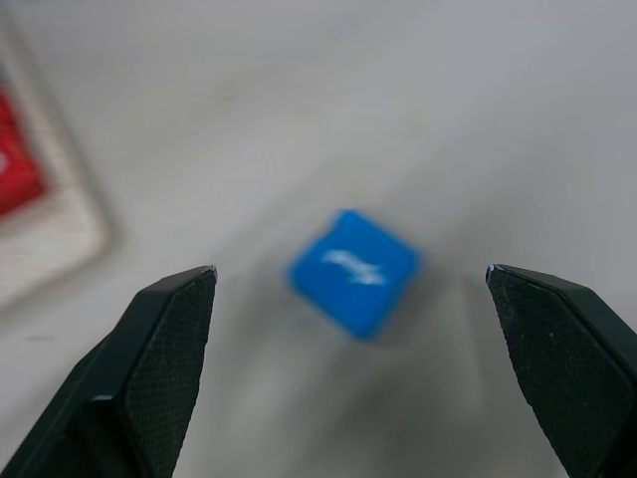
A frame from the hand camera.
the blue block at <354, 272> z distance from camera - 11.7 centimeters
lens-to-point at <396, 445> distance - 10.8 centimeters
d(the point at <396, 445>, the blue block at <354, 272>) - 4.9 centimeters
the point at <383, 461> behind the point at <573, 452> (depth) - 3.7 centimeters
the point at <71, 256> camera distance - 13.5 centimeters
nearer item, the point at <444, 312> vs the point at <71, 177> - The point at <444, 312>
